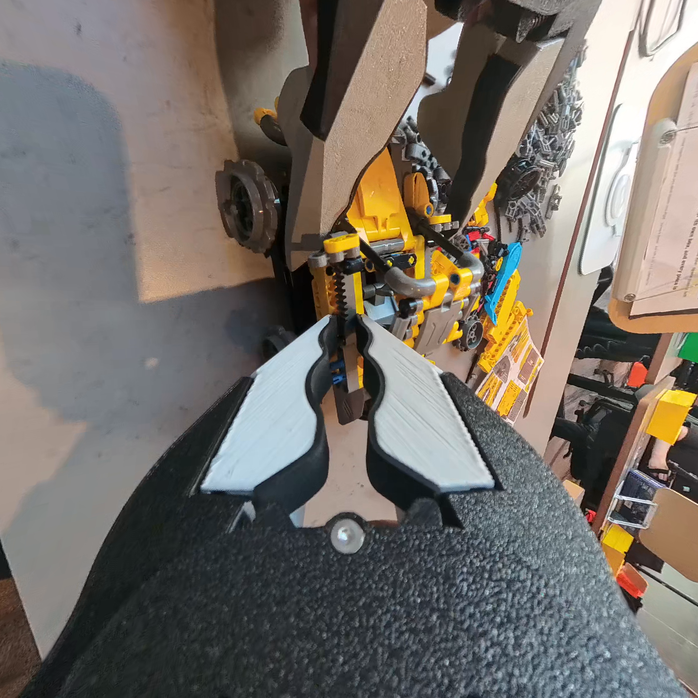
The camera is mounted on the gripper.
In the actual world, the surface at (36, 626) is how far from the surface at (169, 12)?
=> About 29.9 cm.
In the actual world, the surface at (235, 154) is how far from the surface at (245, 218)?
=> About 3.6 cm.
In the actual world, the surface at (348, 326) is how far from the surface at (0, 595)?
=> About 115.0 cm.
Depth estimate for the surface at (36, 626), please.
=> About 15.3 cm.
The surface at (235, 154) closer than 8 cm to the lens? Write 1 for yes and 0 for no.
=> 0
